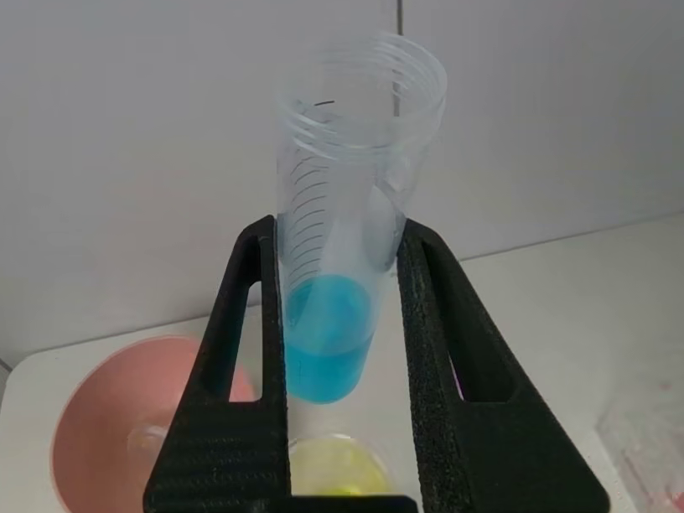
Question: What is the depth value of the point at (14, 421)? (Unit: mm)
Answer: Around 469 mm.

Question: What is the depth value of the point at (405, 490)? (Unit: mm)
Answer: Around 414 mm.

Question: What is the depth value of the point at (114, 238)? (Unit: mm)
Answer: Around 414 mm.

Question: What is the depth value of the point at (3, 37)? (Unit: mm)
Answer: Around 281 mm.

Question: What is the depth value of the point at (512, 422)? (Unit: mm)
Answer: Around 77 mm.

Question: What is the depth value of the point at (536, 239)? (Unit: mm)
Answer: Around 534 mm.

